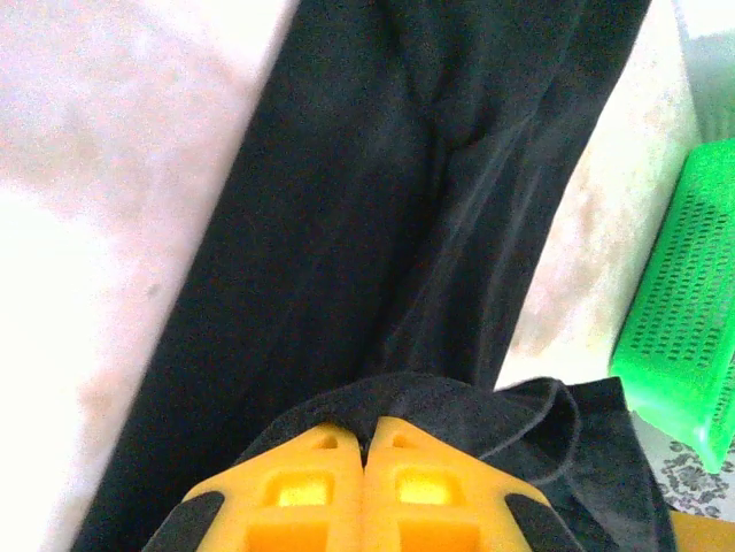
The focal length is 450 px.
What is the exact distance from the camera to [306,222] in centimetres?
17.7

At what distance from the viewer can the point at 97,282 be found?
0.136 m

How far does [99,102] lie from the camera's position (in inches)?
5.01

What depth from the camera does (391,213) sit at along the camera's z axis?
0.685 feet

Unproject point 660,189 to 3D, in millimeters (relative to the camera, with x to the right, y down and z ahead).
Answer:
(326, -98, 485)

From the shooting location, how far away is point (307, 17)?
0.533ft

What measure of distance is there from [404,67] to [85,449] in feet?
0.624

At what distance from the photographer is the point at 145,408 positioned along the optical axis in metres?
0.151

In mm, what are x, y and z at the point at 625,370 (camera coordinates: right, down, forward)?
(276, 94, 466)

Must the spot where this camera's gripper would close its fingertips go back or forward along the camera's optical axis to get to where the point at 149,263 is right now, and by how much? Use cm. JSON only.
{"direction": "forward", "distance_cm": 5.2}

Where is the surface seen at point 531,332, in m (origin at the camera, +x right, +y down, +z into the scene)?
(0.129, 0.040, 0.340)

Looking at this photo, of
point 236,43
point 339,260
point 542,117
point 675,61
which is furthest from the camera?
point 675,61

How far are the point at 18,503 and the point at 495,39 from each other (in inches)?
10.07

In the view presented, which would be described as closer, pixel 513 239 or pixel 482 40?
pixel 482 40

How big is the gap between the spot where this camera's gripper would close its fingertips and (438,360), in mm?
164

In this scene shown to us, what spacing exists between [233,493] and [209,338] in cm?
10.2

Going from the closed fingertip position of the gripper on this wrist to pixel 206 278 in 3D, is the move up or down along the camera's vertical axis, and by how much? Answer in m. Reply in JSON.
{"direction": "up", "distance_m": 0.035}

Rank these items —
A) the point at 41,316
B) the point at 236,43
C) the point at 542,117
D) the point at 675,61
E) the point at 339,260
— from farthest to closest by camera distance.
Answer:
the point at 675,61
the point at 542,117
the point at 339,260
the point at 236,43
the point at 41,316

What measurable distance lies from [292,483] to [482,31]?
0.207m

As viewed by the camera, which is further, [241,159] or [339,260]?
[339,260]

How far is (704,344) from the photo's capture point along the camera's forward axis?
413mm

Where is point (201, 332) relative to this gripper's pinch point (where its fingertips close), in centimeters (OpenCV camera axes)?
(-5.6, -1.6, 6.3)

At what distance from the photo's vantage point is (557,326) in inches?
14.61

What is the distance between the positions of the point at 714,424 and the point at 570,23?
56.0cm

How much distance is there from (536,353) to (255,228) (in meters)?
0.273

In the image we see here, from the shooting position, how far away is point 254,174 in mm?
158
